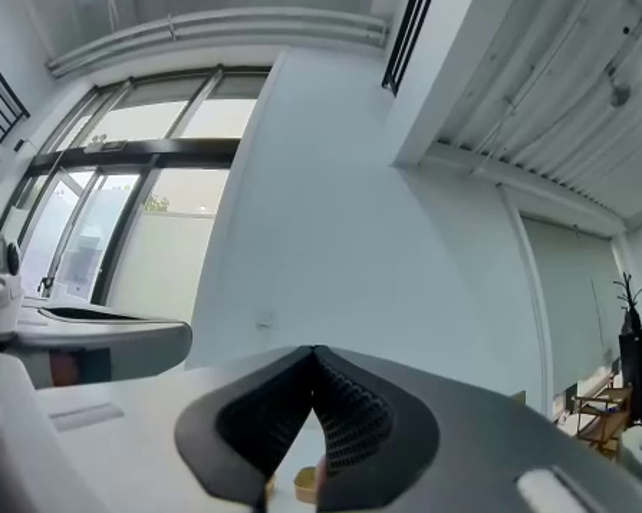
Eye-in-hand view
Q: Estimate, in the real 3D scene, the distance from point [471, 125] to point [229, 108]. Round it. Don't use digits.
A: two hundred forty-eight centimetres
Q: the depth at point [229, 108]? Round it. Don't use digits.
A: two hundred nine centimetres
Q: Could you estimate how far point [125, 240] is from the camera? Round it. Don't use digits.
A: one hundred thirty-nine centimetres
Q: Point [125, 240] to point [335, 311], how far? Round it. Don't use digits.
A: one hundred seventy-two centimetres
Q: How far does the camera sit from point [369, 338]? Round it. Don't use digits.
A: one hundred eight centimetres
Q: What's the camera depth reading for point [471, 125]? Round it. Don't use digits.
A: one hundred thirty-six centimetres
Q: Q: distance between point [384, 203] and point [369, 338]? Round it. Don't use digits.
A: eighty-five centimetres
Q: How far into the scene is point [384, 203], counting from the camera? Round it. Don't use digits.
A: one hundred thirty-eight centimetres
